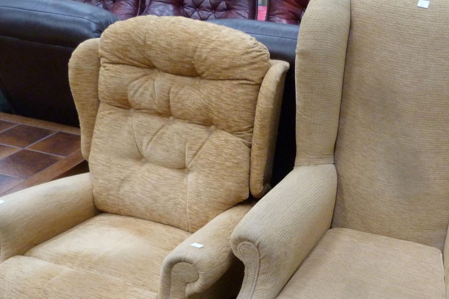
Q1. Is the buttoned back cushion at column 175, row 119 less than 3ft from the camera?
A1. no

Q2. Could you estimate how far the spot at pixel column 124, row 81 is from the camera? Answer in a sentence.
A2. The estimated depth of the spot at pixel column 124, row 81 from the camera is 6ft.

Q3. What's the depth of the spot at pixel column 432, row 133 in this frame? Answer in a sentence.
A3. The spot at pixel column 432, row 133 has a depth from the camera of 6ft.

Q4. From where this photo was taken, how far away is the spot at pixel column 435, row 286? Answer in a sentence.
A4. The z-distance from the camera to the spot at pixel column 435, row 286 is 6ft.

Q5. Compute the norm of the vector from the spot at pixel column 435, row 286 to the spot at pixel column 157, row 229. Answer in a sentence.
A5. The segment joining the spot at pixel column 435, row 286 and the spot at pixel column 157, row 229 has a length of 3ft.

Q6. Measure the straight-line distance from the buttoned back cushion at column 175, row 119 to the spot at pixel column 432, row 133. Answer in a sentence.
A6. The actual distance between the buttoned back cushion at column 175, row 119 and the spot at pixel column 432, row 133 is close to 3ft.

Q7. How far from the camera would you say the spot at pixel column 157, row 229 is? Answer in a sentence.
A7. The camera is separated from the spot at pixel column 157, row 229 by 6ft.

